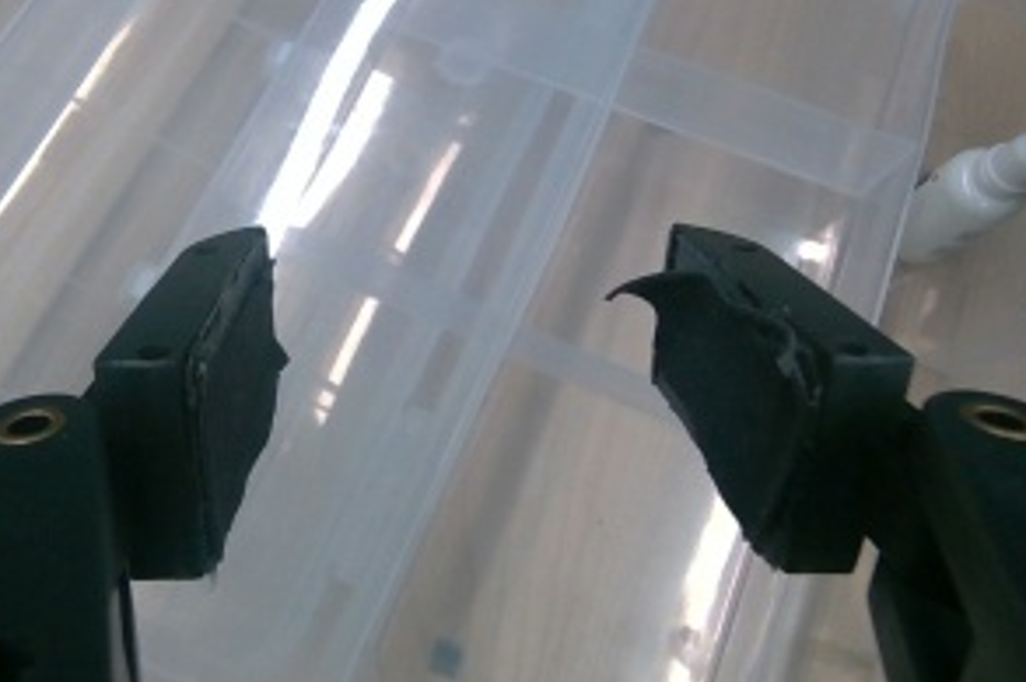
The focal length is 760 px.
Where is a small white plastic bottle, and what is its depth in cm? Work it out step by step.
Location: (971, 194)
Edges: (960, 153), (1000, 219)
Apparent size = √((1000 - 960)² + (219 - 153)²) = 77 px
Real size ≈ 2.8 cm
Depth = focal length × real size / apparent size = 760 × 2.8 / 77 = 27.6 cm
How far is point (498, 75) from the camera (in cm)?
37.0
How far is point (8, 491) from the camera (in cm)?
6.4
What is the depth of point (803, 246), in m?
0.336
